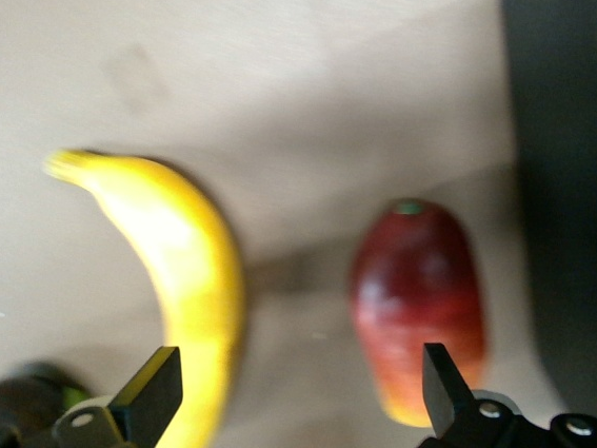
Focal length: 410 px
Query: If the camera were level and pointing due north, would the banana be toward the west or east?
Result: West
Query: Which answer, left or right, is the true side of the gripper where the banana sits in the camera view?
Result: Left
